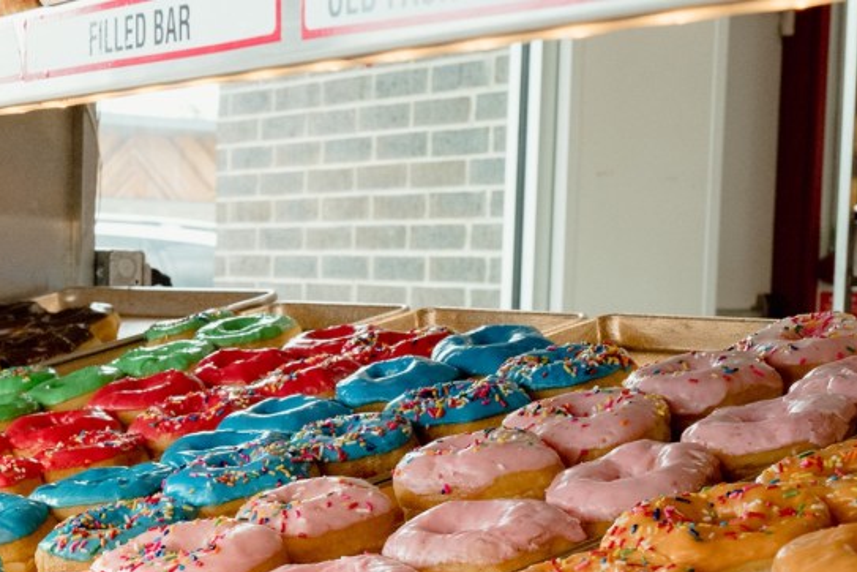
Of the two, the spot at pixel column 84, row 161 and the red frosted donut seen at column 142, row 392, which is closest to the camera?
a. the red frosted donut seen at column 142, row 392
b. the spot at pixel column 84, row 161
a.
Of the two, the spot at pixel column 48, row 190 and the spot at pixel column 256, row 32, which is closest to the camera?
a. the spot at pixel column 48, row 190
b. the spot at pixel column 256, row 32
b.
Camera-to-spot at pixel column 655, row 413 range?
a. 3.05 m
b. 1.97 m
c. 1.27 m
c.
